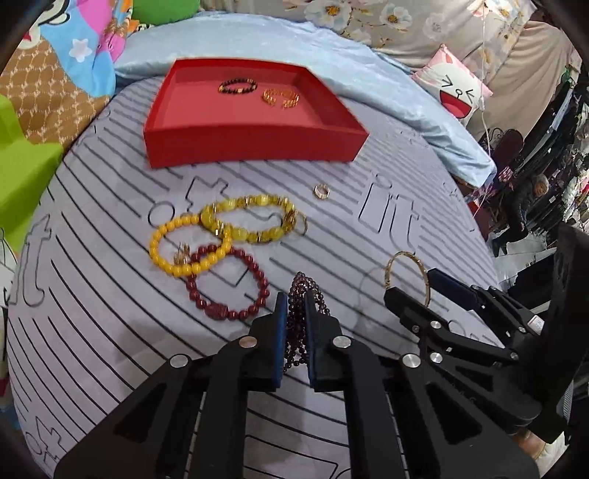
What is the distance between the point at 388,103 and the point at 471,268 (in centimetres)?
38.9

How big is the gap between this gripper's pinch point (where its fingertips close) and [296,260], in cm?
5.9

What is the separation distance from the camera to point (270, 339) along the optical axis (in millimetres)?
80

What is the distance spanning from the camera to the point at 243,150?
209 millimetres

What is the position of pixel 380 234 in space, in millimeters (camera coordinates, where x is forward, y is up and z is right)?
(229, 5, 91)

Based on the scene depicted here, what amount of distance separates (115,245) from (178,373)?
0.144 metres

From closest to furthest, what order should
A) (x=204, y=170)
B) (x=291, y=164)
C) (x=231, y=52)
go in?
(x=204, y=170) → (x=291, y=164) → (x=231, y=52)

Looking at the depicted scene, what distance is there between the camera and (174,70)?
242 mm

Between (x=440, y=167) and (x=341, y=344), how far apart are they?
1.510 ft

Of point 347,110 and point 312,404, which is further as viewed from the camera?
point 347,110

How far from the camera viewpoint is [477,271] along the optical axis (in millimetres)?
257

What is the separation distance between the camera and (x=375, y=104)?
0.410 metres

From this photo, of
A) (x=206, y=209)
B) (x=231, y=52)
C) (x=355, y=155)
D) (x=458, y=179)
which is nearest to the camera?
(x=206, y=209)

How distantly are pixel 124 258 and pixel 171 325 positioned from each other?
0.220 ft

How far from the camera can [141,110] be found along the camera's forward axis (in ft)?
0.749

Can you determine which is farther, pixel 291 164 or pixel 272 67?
pixel 272 67

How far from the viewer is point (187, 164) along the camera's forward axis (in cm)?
19.9

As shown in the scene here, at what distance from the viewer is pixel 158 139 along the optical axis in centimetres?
15.9

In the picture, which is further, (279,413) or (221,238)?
(221,238)

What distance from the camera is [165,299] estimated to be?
141 mm

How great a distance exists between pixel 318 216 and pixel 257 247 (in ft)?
0.226

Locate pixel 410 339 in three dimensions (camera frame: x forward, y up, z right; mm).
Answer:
(178, -94, 109)

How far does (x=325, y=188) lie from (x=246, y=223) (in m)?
0.096

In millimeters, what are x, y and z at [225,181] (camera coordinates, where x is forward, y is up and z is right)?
(205, 55, -66)

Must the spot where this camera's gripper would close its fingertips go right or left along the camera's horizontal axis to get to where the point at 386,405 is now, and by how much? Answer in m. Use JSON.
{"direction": "right", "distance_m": 0.025}

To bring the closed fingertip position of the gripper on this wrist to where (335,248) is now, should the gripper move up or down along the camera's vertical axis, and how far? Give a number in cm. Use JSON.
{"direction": "up", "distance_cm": 2.7}

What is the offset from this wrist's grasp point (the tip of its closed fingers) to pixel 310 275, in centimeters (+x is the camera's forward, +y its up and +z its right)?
(5.3, 0.6, 1.3)
